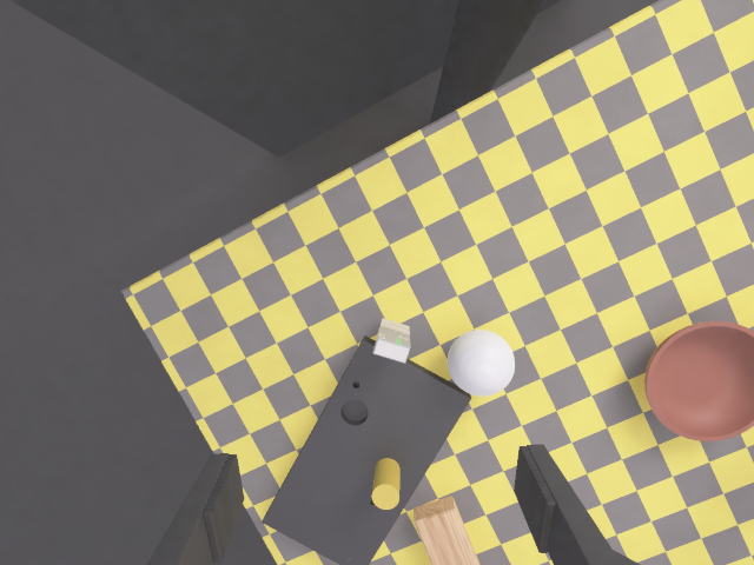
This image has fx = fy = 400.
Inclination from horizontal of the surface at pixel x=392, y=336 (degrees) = 90°
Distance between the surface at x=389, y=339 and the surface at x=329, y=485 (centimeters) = 13.5 cm
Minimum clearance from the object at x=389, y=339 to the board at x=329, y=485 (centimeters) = 0.7 cm
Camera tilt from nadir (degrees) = 8°
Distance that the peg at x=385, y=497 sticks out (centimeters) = 3.0 cm
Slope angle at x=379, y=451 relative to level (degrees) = 0°
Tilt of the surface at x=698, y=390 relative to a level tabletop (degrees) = 0°
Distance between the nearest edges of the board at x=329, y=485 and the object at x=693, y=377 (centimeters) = 11.1 cm
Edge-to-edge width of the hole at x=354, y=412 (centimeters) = 1.9 cm
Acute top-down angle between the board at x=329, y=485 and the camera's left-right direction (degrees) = 62°
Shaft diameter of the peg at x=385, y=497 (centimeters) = 1.8 cm
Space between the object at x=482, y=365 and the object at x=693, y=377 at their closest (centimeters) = 8.5 cm
